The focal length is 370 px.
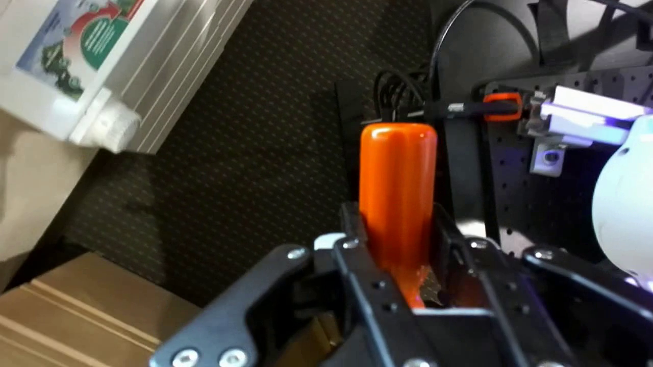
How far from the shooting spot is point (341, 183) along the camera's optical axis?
1.120 metres

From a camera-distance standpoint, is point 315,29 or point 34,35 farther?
point 315,29

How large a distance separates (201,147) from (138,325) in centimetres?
48.4

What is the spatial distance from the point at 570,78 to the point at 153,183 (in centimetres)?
96.7

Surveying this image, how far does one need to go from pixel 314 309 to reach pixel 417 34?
1.195 metres

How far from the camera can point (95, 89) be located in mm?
436

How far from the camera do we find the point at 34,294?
669mm

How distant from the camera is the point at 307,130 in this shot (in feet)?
3.618

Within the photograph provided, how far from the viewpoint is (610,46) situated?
1.470 feet

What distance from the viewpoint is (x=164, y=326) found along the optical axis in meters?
0.827

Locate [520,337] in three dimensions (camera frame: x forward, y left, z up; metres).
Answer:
(0.077, -0.039, -0.031)

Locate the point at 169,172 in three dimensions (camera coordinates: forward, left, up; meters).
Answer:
(1.029, 0.435, 0.037)

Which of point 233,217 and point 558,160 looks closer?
point 558,160

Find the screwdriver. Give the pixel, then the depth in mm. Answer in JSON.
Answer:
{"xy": [398, 179], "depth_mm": 141}

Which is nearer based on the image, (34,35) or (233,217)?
(34,35)

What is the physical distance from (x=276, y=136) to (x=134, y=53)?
624 millimetres

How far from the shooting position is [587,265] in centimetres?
11.4

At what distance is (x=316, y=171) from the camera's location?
1105 mm
